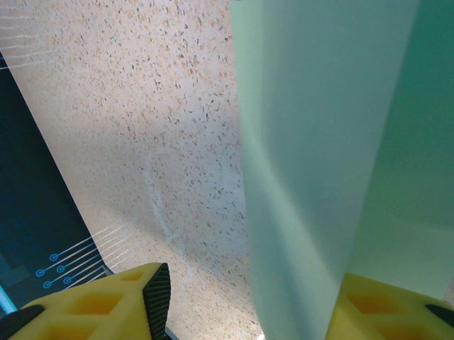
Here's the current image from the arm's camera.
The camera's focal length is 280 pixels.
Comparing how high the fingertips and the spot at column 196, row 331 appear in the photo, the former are higher.
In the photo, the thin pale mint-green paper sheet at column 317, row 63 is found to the right of the gripper.
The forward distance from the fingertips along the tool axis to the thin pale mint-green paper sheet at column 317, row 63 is 1.4in.
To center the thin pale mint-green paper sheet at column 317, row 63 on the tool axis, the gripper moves 1.2in right and 2.5in up.
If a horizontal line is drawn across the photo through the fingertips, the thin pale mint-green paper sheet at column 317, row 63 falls above it.
